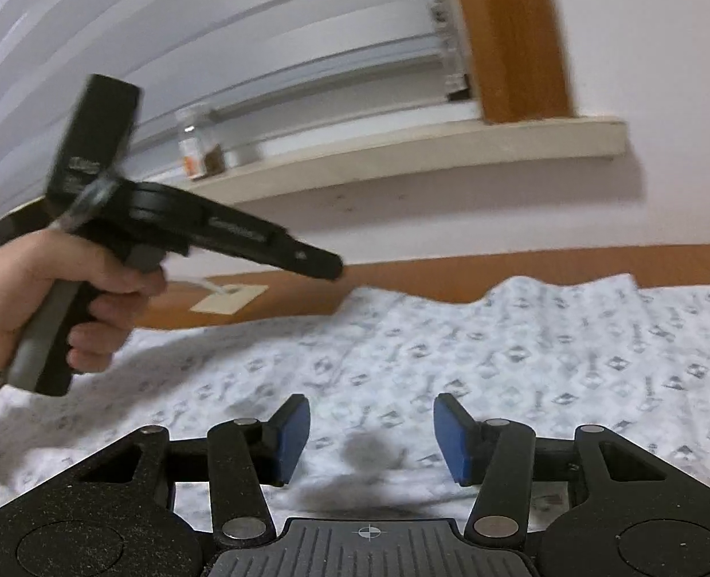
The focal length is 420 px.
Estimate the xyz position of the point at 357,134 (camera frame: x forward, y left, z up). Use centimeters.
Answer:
(42.3, -0.2, 16.0)

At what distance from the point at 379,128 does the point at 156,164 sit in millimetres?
290

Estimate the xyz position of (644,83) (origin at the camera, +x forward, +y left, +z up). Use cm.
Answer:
(24.4, -22.2, 16.1)

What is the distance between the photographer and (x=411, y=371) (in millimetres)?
213

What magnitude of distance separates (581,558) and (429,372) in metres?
0.17

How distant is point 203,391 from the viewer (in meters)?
0.23

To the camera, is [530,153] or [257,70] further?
[257,70]

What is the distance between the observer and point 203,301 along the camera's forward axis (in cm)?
41.3

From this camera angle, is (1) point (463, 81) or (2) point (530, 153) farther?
(1) point (463, 81)

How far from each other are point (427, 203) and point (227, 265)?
220mm

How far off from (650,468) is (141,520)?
91 millimetres

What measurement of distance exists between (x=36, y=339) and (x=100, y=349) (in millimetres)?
40

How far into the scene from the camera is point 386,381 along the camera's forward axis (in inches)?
8.27

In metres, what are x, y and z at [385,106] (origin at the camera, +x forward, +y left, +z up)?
(0.404, -0.030, 0.185)

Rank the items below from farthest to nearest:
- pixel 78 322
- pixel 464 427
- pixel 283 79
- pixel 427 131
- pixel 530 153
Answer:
pixel 283 79 > pixel 427 131 > pixel 530 153 > pixel 78 322 > pixel 464 427

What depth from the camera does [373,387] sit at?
0.21 meters

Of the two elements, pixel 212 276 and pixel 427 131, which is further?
pixel 212 276

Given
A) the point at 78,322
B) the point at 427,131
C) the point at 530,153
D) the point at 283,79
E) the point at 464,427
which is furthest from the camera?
the point at 283,79

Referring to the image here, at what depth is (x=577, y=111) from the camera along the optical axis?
0.27 m

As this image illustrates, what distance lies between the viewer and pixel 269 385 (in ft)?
0.74

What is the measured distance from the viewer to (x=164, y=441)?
81mm

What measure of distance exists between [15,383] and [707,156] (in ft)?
1.68

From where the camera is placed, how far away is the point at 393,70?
371mm
